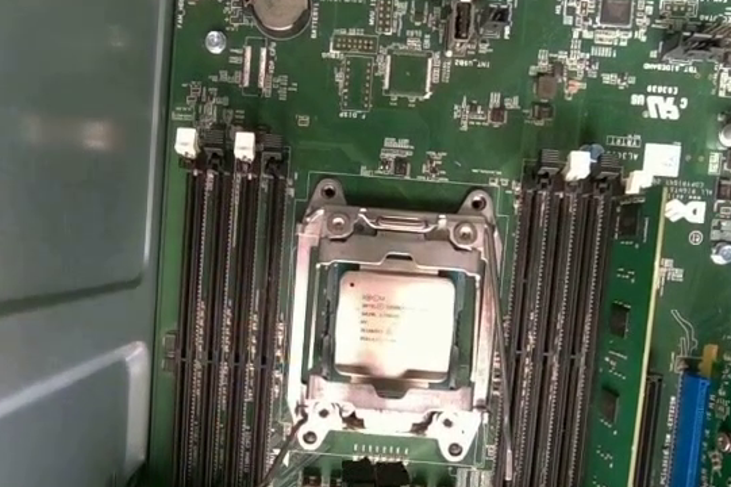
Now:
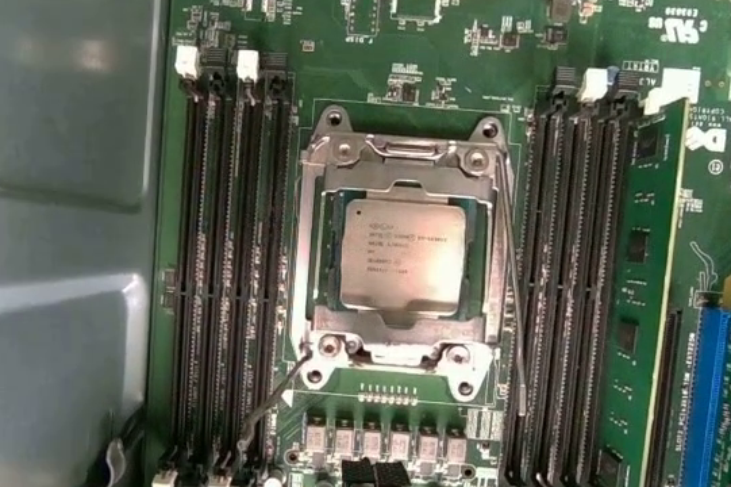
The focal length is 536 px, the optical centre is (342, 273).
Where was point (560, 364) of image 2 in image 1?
[545, 426]
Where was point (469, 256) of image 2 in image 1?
[458, 325]
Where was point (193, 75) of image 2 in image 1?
[192, 154]
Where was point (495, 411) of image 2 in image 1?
[483, 471]
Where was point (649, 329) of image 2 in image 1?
[628, 401]
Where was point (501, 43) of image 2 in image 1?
[490, 119]
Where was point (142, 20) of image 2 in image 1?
[143, 102]
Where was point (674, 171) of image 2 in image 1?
[653, 251]
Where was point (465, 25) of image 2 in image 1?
[455, 101]
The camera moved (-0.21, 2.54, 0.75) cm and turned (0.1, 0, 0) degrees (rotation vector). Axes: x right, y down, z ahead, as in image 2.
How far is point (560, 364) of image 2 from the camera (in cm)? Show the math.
Match in image 1: (545, 426)
Lens distortion: small
Corrected for the turn = (545, 426) rotated by (-0.1, 0, 0) degrees = (545, 427)
Parallax in y = 427 - 364 = 63 px
Pixels from centre = 427 - 273 = 154 px
Depth = (focal length * move down - pixels from centre * move ahead) / parallax = (536 * 2.54 - 154 * 0.75) / 63 = (1361.44 - 115.5) / 63 = 1245.94 / 63 = 19.8 cm
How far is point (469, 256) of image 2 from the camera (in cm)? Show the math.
Match in image 1: (458, 325)
Lens distortion: small
Corrected for the turn = (458, 325) rotated by (-0.1, 0, 0) degrees = (458, 326)
Parallax in y = 326 - 256 = 70 px
Pixels from centre = 326 - 273 = 53 px
Depth = (focal length * move down - pixels from centre * move ahead) / parallax = (536 * 2.54 - 53 * 0.75) / 70 = (1361.44 - 39.75) / 70 = 1321.69 / 70 = 18.9 cm
